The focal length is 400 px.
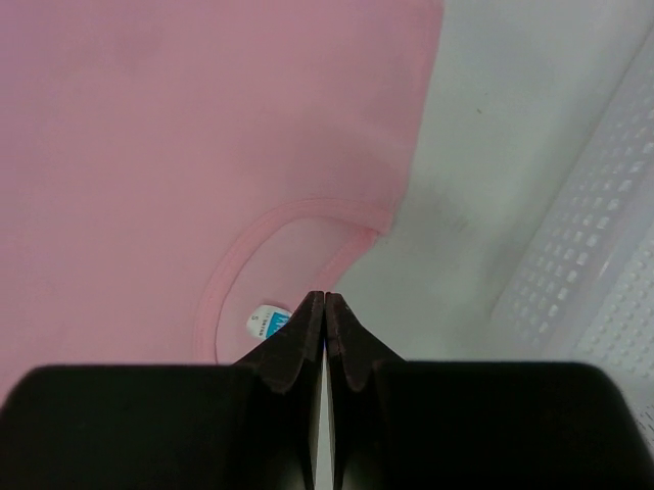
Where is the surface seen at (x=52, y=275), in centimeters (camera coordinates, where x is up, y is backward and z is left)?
(-1.9, -24.4, 16.6)

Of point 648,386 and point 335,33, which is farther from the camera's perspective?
point 648,386

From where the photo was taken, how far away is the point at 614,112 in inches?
10.41

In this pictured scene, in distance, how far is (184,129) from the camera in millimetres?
235

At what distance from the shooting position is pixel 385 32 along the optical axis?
23.8 centimetres

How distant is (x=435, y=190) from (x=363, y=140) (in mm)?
60

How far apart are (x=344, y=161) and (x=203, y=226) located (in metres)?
0.097

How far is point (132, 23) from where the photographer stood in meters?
0.218

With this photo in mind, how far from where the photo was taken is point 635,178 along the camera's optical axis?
8.68 inches

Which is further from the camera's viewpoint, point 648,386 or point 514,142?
point 648,386

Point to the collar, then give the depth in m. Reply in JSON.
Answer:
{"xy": [296, 219], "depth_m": 0.258}

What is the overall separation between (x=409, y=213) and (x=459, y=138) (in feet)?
0.191

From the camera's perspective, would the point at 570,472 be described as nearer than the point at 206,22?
Yes

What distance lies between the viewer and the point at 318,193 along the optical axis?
0.256m

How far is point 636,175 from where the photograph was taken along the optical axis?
220 millimetres

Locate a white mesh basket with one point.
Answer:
[593, 266]

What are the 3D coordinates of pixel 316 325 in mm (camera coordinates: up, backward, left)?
(-21, -106, 2)

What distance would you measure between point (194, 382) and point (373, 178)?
23.6 cm

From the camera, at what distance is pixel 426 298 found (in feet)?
0.938

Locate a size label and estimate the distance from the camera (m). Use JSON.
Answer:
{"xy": [268, 320], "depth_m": 0.272}
